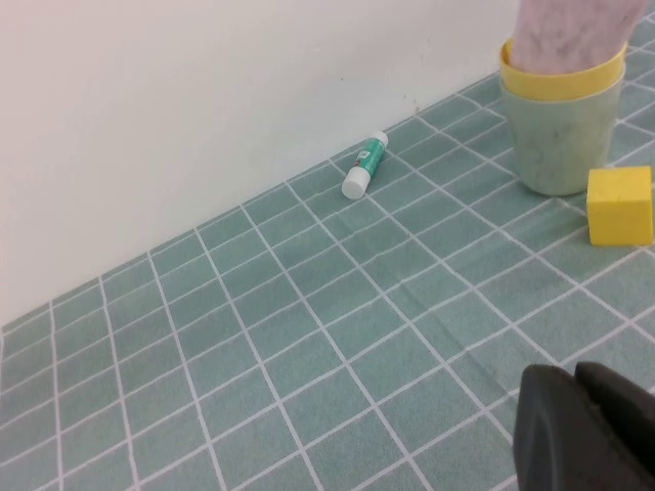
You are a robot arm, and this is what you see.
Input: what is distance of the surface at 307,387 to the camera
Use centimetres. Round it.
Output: 39 centimetres
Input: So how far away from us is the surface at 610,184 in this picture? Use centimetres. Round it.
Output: 39 centimetres
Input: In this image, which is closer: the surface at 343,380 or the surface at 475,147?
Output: the surface at 343,380
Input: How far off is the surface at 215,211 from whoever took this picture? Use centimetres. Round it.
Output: 60 centimetres
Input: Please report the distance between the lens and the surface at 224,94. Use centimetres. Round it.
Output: 55 centimetres
